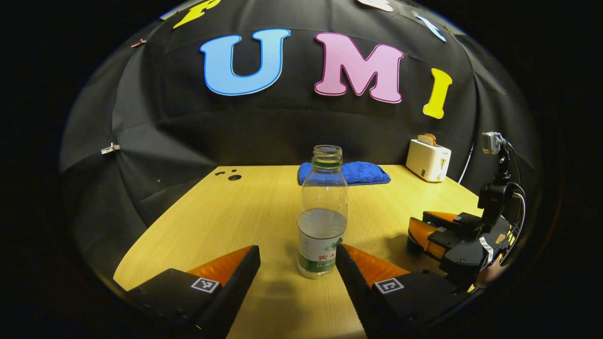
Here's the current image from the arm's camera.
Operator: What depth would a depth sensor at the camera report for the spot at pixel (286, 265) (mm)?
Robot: 229 mm
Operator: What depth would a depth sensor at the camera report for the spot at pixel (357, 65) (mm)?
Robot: 426 mm
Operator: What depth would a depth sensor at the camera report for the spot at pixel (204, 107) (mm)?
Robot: 486 mm
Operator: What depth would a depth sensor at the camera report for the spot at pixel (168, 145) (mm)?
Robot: 525 mm
